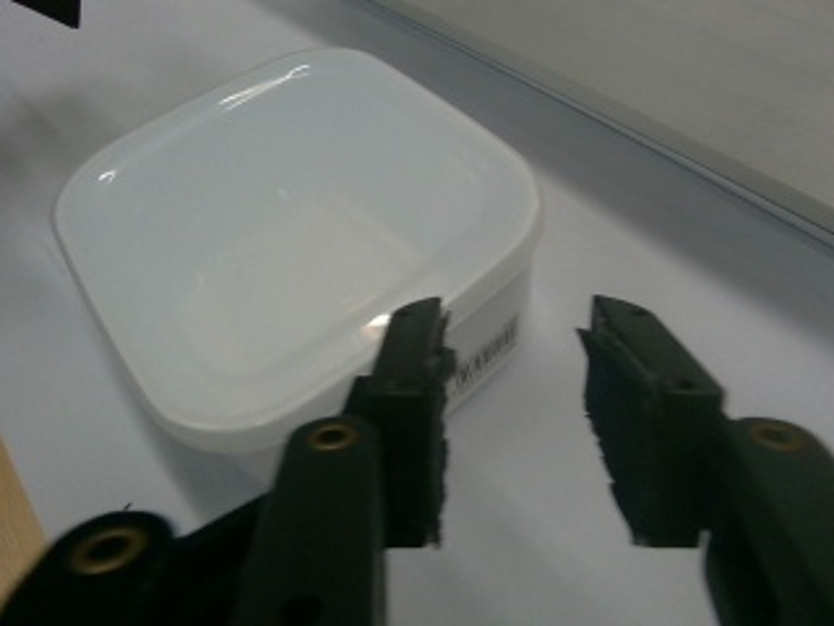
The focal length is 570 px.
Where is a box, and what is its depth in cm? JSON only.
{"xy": [293, 246], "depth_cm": 14.6}
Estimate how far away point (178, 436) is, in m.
0.125
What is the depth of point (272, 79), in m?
0.186
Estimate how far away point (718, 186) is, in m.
0.228
